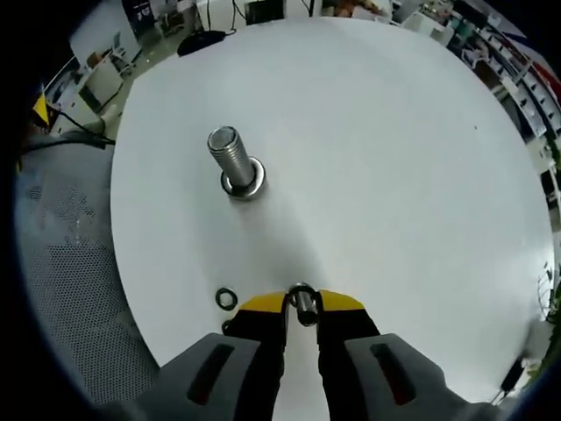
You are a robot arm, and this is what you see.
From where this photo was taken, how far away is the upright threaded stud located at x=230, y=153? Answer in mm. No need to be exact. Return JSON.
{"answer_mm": 96}
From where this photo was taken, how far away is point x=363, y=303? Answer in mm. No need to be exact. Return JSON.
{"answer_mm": 132}
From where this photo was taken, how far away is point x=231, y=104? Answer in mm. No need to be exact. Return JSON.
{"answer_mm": 185}
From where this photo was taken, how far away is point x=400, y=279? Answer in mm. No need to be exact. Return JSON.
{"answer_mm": 136}
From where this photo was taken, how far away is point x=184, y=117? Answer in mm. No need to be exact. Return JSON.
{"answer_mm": 182}
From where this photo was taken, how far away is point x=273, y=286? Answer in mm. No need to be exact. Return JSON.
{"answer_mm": 136}
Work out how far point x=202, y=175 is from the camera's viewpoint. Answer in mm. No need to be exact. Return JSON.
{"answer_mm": 160}
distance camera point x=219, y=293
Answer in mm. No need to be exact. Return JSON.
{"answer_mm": 133}
